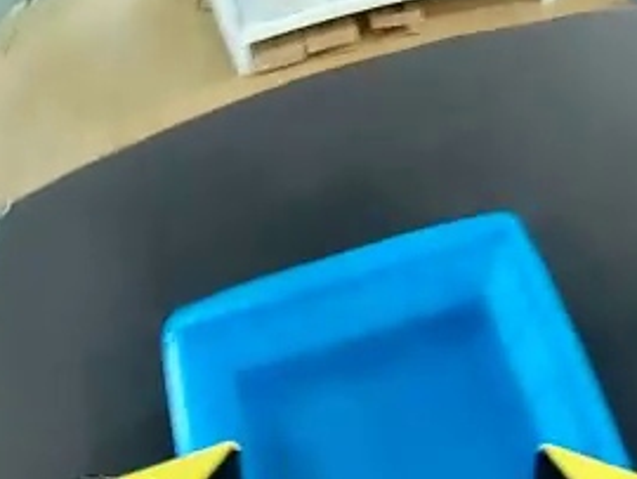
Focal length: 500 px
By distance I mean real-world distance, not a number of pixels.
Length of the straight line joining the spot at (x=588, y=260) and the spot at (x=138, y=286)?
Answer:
approximately 11.5 in
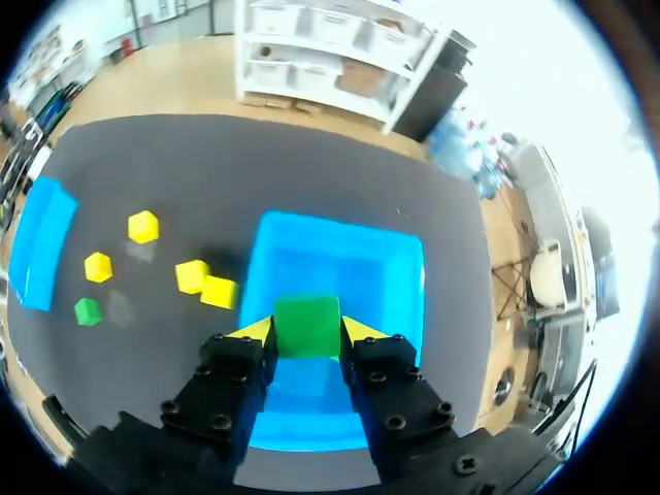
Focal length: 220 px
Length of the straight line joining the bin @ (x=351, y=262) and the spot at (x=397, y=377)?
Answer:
approximately 7.9 in
